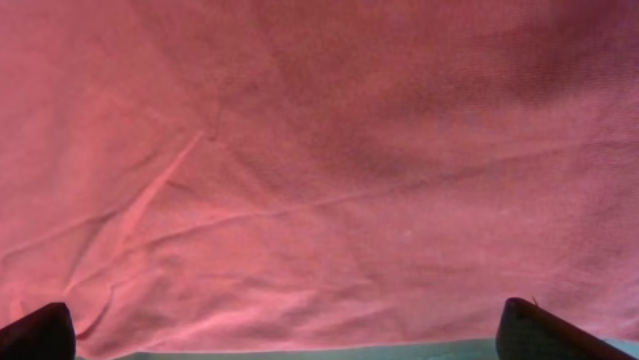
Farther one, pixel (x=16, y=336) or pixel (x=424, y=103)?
pixel (x=424, y=103)
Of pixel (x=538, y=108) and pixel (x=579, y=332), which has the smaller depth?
pixel (x=579, y=332)
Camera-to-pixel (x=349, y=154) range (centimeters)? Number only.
15.8
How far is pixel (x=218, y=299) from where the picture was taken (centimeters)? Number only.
21.9
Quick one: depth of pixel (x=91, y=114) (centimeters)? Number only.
16.9
